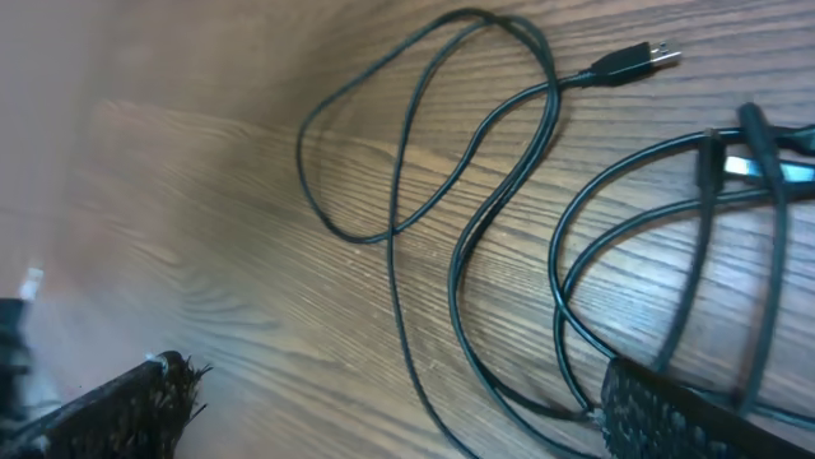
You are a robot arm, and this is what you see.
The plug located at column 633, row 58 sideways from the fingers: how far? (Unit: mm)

Right 118 mm.

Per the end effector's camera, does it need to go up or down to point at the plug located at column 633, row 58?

Up.

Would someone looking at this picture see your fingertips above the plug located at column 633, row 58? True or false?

False.

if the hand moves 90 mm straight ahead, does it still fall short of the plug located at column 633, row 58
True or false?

True.

